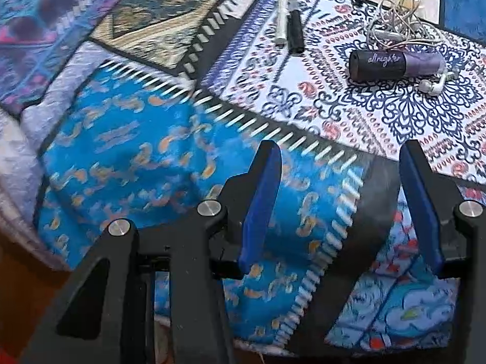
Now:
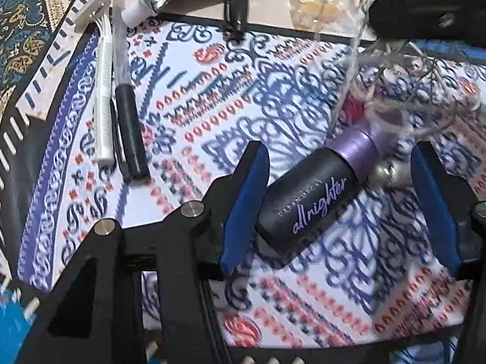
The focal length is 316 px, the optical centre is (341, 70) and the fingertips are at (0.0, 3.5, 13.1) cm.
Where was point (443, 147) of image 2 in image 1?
[460, 82]
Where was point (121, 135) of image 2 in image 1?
[292, 32]
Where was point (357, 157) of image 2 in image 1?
[411, 60]
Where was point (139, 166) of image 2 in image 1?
[300, 46]
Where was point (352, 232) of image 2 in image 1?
[400, 102]
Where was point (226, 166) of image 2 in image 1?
[344, 57]
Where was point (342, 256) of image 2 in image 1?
[392, 111]
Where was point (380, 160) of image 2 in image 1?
[422, 72]
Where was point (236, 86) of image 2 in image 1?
[355, 26]
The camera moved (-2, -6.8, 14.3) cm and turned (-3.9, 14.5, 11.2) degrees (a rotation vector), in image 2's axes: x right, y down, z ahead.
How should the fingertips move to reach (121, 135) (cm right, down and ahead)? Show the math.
Same point in image 1: (292, 32)
Lens distortion: too large to triangulate
Estimated depth ≈ 11.8 cm
Right of the camera ≈ -10.2 cm
Down from the camera ≈ 3.0 cm
From the fingertips = (right, down, depth) - fingertips = (-10.2, 3.0, 11.8) - (0.0, 3.5, 13.1) = (-10.2, -0.5, -1.3) cm
If I closed now, would that point be between the fingertips? no
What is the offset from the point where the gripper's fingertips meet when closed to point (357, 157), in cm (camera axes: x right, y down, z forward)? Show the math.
Same point in image 1: (411, 60)
Lens distortion: small
With the camera's turn undone = (411, 60) rotated by (3.9, -14.5, -11.2) degrees = (325, 33)
Disparity in y = 33 - 157 = -124 px
Pixels from centre = 33 - 70 = -37 px
Depth = (focal length * move down - pixels from centre * move ahead) / disparity = (316 * (-6.8) - (-37) * 14.3) / (-124) = (-2148.8 - (-529.1)) / (-124) = -1619.7 / (-124) = 13.1 cm
Right of the camera = (x - centre x) * depth / focal length = (357 - 341) * 13.1 / 316 = 0.7 cm
Down from the camera = (y - centre y) * depth / focal length = (157 - 70) * 13.1 / 316 = 3.6 cm
From the fingertips = (right, down, depth) - fingertips = (0.7, 3.6, 13.1) - (0.0, 3.5, 13.1) = (0.7, 0.1, 0.0) cm
If I closed now, would that point be between the fingertips? yes
